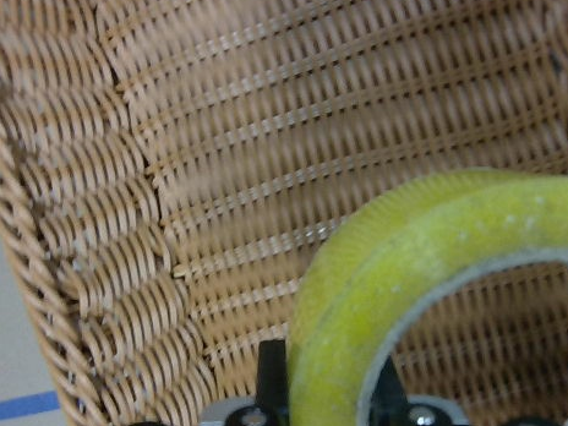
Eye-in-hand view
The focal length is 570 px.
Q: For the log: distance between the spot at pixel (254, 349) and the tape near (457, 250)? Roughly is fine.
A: About 13 centimetres
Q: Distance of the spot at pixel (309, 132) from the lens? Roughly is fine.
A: About 23 centimetres
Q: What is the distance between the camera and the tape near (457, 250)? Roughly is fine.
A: About 12 centimetres
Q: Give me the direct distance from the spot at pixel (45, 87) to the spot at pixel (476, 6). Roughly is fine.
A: About 16 centimetres
